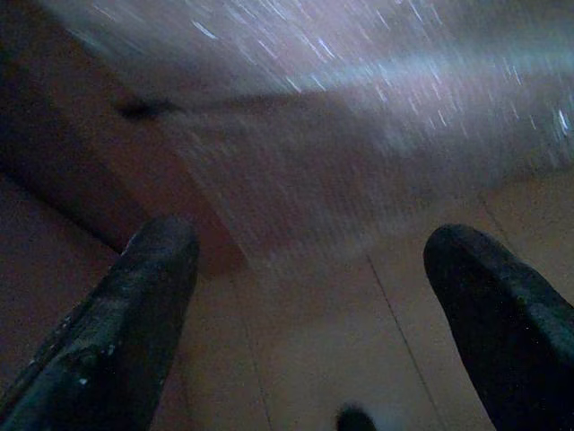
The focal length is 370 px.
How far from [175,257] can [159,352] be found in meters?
0.020

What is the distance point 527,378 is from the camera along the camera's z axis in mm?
64

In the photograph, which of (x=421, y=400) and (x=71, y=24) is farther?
(x=421, y=400)

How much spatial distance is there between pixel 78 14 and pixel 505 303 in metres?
0.224

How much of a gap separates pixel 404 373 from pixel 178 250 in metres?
0.688

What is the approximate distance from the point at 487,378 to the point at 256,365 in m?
0.675

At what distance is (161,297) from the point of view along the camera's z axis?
0.244 ft

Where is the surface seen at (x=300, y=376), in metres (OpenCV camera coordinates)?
(0.018, 0.303, 0.678)

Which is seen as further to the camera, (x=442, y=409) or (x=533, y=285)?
(x=442, y=409)

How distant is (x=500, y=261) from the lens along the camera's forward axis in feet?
0.256

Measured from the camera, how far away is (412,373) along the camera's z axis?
66.5 centimetres

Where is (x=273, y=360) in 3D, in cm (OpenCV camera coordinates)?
(-3.2, 27.8, 69.3)

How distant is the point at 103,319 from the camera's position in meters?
0.061

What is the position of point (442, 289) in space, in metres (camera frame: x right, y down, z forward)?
(0.040, 0.019, 0.095)

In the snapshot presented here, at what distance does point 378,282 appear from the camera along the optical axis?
0.725 meters

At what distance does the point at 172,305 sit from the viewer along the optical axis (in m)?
0.082

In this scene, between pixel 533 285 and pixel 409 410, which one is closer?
pixel 533 285

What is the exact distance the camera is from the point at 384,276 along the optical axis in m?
0.729

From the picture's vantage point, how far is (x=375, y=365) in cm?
67.5

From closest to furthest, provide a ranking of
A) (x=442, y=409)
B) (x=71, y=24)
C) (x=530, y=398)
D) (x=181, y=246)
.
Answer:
(x=530, y=398)
(x=181, y=246)
(x=71, y=24)
(x=442, y=409)

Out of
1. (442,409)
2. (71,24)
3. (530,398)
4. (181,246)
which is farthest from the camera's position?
(442,409)
